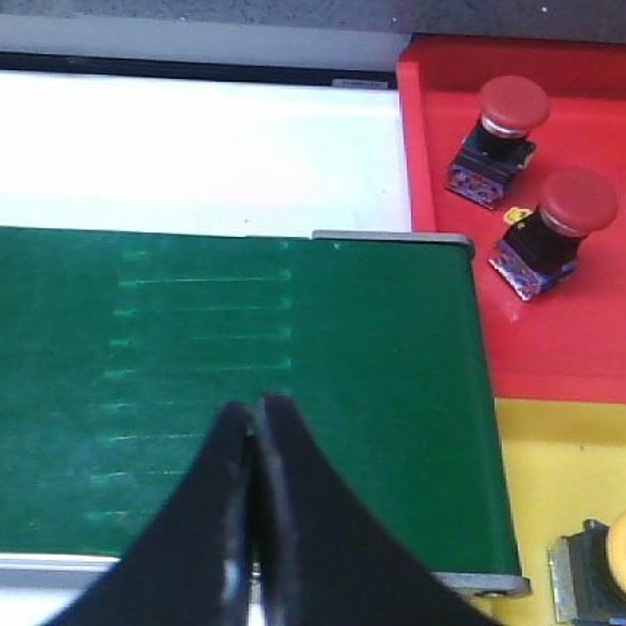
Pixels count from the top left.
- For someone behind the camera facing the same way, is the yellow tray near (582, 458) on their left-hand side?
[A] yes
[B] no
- [B]
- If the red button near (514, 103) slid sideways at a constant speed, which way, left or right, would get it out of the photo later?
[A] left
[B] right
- [A]
